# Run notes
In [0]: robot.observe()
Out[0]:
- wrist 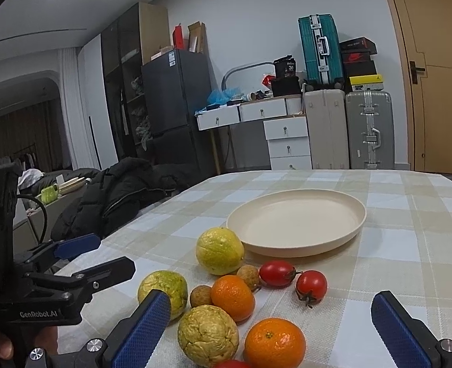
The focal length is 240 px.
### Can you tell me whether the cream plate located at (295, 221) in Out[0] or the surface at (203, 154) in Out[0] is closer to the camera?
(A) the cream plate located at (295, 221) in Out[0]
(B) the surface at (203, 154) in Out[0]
A

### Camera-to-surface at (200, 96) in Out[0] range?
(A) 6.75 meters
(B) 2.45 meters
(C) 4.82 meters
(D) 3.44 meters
B

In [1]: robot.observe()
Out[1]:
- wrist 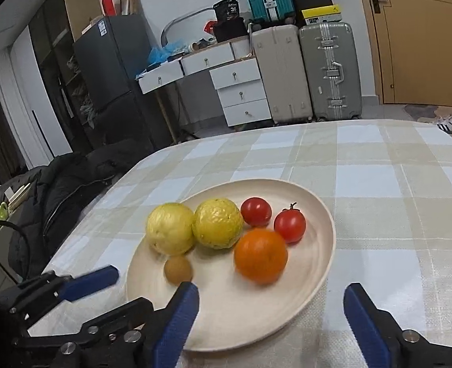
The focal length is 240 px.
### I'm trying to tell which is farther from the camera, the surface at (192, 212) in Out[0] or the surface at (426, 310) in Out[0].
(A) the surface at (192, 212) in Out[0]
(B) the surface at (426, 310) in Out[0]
A

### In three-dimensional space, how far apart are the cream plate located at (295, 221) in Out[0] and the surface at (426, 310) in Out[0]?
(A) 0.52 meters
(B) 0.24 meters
B

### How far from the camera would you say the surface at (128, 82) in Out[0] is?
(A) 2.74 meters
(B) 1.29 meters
A

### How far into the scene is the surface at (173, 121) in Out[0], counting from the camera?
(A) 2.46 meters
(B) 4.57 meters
A

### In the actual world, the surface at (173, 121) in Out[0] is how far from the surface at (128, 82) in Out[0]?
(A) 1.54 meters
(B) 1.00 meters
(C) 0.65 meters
B

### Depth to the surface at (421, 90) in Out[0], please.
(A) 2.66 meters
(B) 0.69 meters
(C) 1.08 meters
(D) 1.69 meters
D

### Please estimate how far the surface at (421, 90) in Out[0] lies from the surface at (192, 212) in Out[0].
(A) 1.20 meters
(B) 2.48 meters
B

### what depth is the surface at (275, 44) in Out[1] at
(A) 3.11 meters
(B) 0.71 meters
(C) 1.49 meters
C

